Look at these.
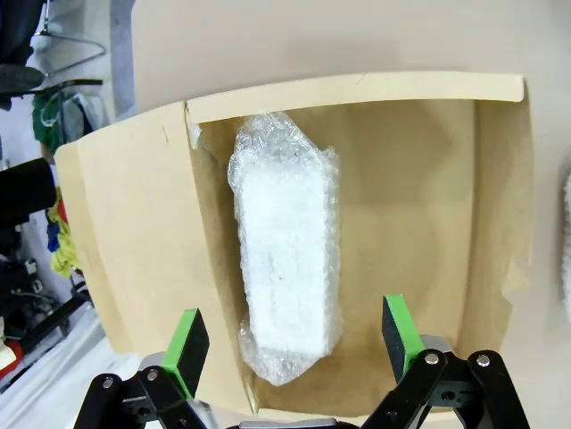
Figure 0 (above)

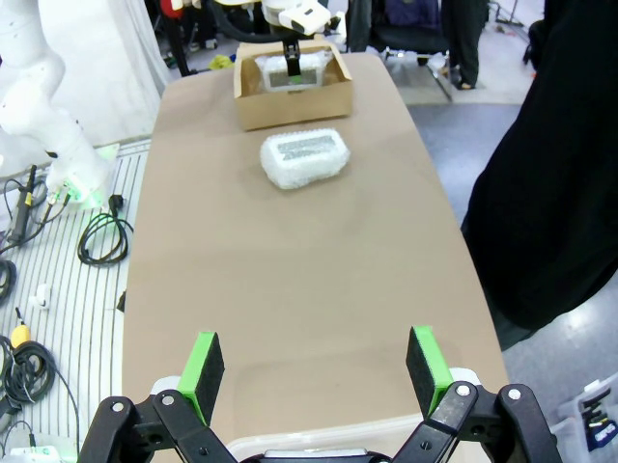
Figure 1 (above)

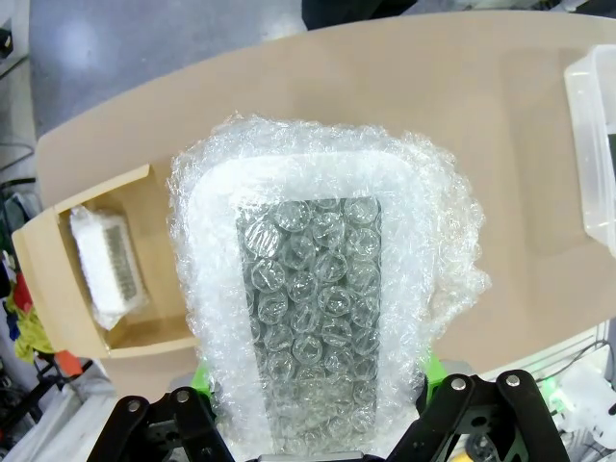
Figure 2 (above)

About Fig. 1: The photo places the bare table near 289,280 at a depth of 557 mm.
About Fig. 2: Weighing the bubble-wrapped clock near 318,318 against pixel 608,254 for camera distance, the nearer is the bubble-wrapped clock near 318,318.
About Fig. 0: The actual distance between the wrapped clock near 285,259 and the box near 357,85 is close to 105 mm.
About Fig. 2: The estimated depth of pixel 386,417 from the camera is 115 mm.
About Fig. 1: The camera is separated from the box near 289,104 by 690 mm.
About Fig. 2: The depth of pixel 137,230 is 494 mm.
